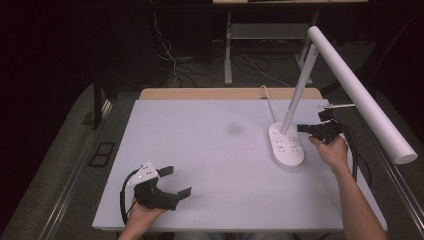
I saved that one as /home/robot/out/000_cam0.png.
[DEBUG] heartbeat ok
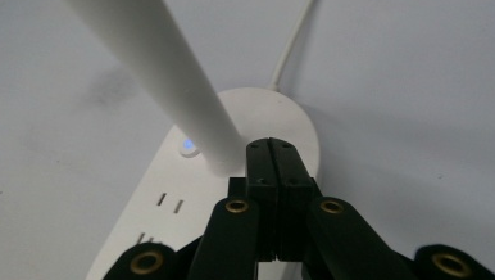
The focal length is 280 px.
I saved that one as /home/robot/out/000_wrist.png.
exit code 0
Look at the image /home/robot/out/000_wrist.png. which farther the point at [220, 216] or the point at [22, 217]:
The point at [22, 217]
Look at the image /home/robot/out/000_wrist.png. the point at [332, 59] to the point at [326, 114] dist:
4.7 centimeters
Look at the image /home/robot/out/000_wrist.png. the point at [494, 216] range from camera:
13.4 centimeters
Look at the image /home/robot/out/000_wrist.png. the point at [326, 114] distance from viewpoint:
18.4 centimeters
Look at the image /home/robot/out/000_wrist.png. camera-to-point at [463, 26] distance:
18.4 centimeters
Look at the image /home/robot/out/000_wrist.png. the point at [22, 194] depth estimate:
22.8 centimeters
